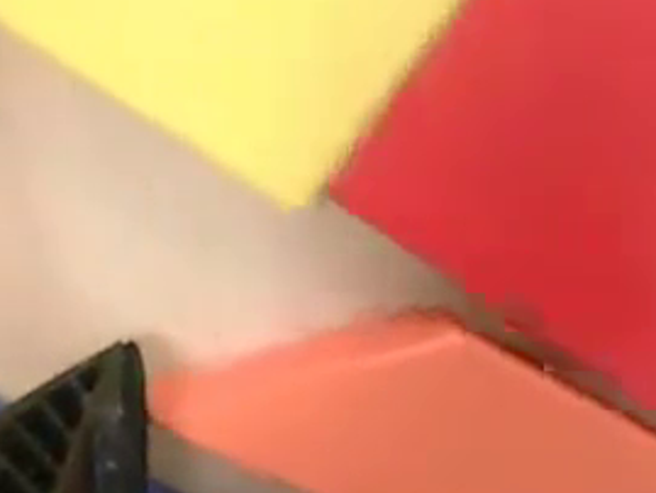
Question: How far off is the large red triangle near x=608, y=142 from the orange parallelogram near x=462, y=460 (cm)?
Answer: It's about 3.9 cm.

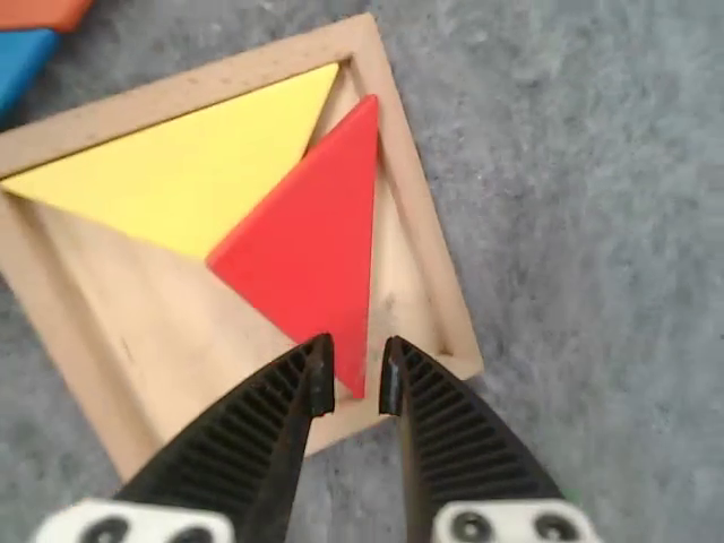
Question: How far off is the big flat yellow triangle near x=191, y=169 from the smooth red triangle near x=311, y=249 (cm)?
Answer: It's about 4.1 cm.

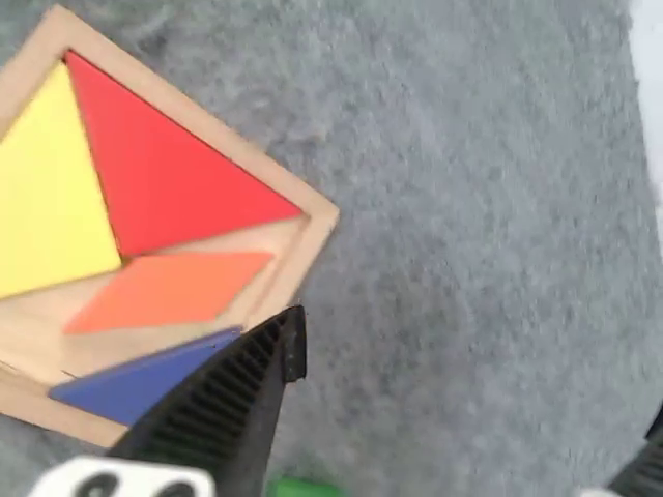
Question: How far off is the red triangle near x=167, y=171 from the spot at pixel x=556, y=403 (cm)?
Answer: It's about 26.1 cm.

